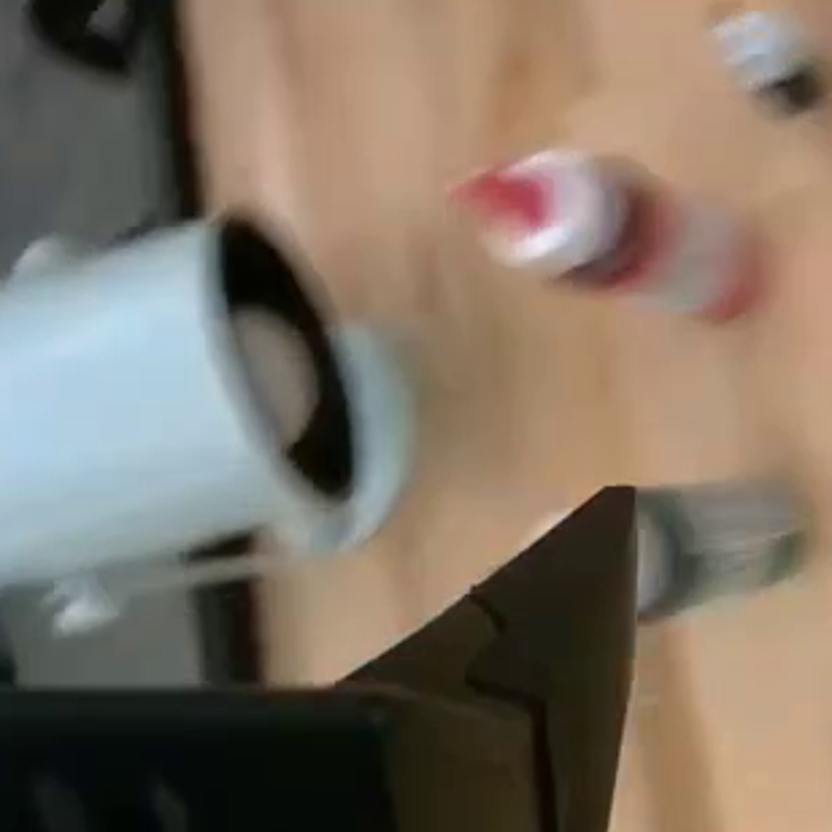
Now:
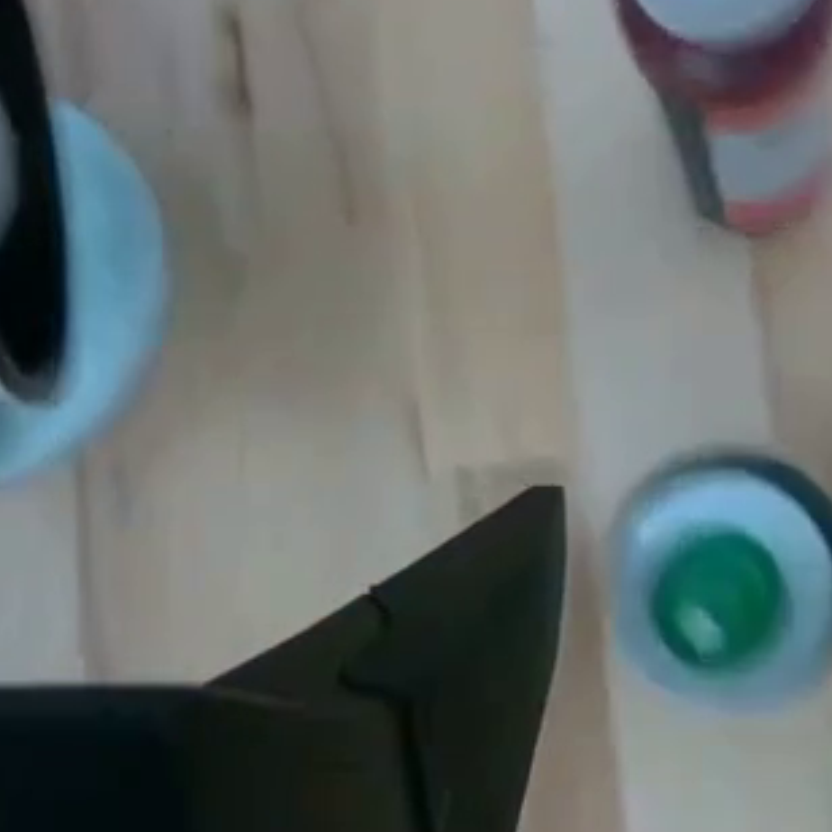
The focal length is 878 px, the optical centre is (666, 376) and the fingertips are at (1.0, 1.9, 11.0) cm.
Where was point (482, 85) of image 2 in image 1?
[561, 269]
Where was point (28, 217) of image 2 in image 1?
[323, 408]
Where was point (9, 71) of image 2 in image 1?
[304, 328]
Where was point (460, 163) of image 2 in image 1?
[557, 322]
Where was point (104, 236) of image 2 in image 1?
[379, 406]
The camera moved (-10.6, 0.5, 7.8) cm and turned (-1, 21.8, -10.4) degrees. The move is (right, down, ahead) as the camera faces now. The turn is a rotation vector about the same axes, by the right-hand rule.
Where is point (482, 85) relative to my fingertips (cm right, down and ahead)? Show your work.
Match in image 1: (561, 269)
Lens distortion: small
Corrected for the turn = (561, 269) rotated by (1, -21.8, 10.4) degrees = (215, 186)
Disparity in x = 215 - 482 = -267 px
Pixels from centre = 215 - 666 = -451 px
Depth = (focal length * move right - pixels from centre * move ahead) / disparity = (878 * (-10.6) - (-451) * 7.8) / (-267) = (-9306.8 - (-3517.8)) / (-267) = -5789 / (-267) = 21.7 cm
Right of the camera = (x - centre x) * depth / focal length = (482 - 666) * 21.7 / 878 = -4.5 cm
Down from the camera = (y - centre y) * depth / focal length = (85 - 376) * 21.7 / 878 = -7.2 cm
From the fingertips = (right, down, depth) - fingertips = (-4.5, -7.2, 21.7) - (1.0, 1.9, 11.0) = (-5.5, -9.1, 10.7) cm
Between the fingers? no
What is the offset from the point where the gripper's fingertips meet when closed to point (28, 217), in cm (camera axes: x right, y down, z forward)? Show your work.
Match in image 1: (323, 408)
Lens distortion: small
Corrected for the turn = (323, 408) rotated by (1, -21.8, 10.4) degrees = (-153, 283)
Disparity in x = -153 - 28 = -181 px
Pixels from centre = -153 - 666 = -819 px
Depth = (focal length * move right - pixels from centre * move ahead) / disparity = (878 * (-10.6) - (-819) * 7.8) / (-181) = (-9306.8 - (-6388.2)) / (-181) = -2918.6 / (-181) = 16.1 cm
Right of the camera ≈ -11.9 cm
Down from the camera ≈ -3.0 cm
From the fingertips = (right, down, depth) - fingertips = (-11.9, -3.0, 16.1) - (1.0, 1.9, 11.0) = (-12.9, -4.9, 5.1) cm
Between the fingers? no
